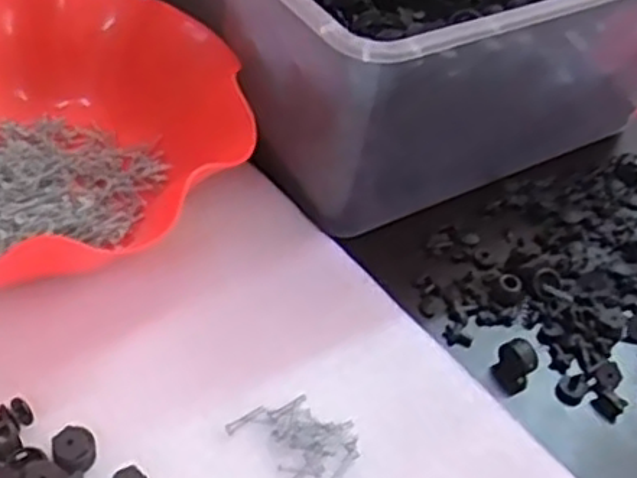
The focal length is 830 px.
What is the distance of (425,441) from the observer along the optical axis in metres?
0.363

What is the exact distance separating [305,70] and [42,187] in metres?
0.153

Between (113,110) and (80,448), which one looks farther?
(113,110)

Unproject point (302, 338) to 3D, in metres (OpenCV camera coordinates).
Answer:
(-0.008, 0.046, 0.393)

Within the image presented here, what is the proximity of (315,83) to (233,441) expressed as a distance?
0.163 metres

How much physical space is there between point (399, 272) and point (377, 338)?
0.187ft

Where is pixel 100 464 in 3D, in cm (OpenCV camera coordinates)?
(-8.9, 9.1, 33.7)

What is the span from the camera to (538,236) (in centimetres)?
47.7

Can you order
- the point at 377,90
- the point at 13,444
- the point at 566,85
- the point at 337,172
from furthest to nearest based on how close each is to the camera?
the point at 566,85
the point at 337,172
the point at 377,90
the point at 13,444

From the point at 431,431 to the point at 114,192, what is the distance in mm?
201

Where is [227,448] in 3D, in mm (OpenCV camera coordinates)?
(-38, 87, 349)

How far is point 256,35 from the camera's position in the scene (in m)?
0.417

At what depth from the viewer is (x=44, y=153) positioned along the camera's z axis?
17.44 inches

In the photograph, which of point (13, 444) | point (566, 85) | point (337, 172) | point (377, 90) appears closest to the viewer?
point (13, 444)

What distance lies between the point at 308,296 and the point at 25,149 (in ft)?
0.582

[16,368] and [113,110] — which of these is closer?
[16,368]

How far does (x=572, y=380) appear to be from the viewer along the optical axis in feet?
1.349

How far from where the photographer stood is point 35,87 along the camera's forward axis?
471 millimetres

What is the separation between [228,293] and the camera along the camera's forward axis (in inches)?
15.63

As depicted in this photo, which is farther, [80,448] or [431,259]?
[431,259]

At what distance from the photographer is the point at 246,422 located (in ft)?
1.171

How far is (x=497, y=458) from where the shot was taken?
0.360 meters

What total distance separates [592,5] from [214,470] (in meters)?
0.276
